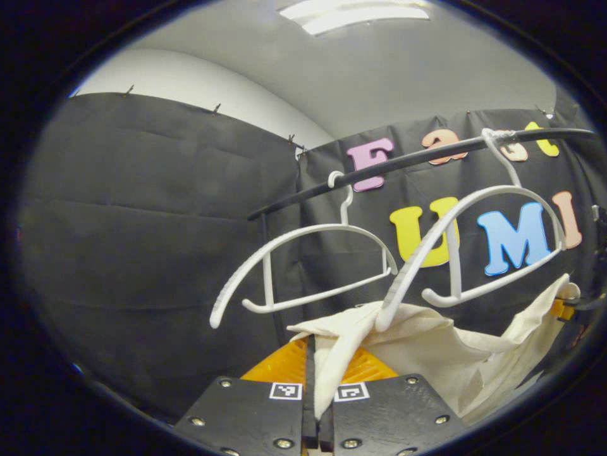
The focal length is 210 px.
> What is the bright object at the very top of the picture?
It is a ceiling light.
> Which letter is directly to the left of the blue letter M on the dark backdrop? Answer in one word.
U
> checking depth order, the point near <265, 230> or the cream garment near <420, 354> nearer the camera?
cream garment
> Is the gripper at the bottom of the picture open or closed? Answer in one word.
Closed
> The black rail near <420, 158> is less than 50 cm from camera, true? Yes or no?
Yes.
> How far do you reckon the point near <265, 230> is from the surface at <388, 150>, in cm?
92.3
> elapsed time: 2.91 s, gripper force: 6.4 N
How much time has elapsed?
2.91 s
